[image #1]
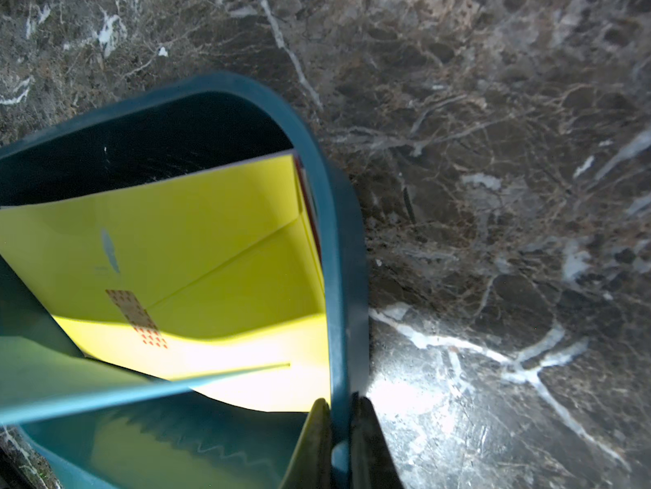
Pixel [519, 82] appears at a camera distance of 10.9 cm.
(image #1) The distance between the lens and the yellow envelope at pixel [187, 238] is 11.9 cm.
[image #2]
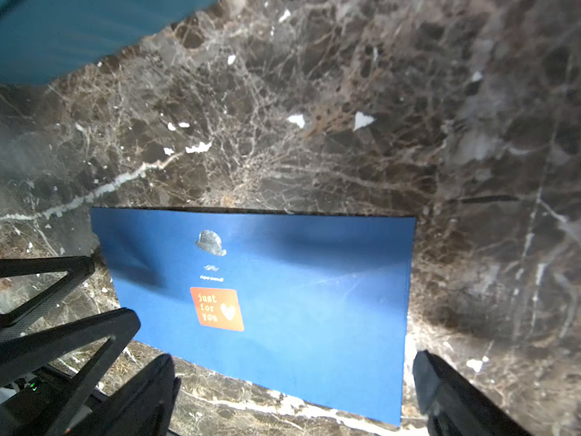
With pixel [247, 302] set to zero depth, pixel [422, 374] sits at -6.2 cm.
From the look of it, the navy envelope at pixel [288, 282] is 13.3 cm from the camera.
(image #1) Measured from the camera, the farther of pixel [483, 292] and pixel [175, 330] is pixel [175, 330].
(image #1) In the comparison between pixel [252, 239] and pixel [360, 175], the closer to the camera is pixel [252, 239].
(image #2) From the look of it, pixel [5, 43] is 10.4 cm from the camera.
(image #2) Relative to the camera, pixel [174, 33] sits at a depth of 12.2 cm.
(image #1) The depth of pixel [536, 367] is 11.3 cm.
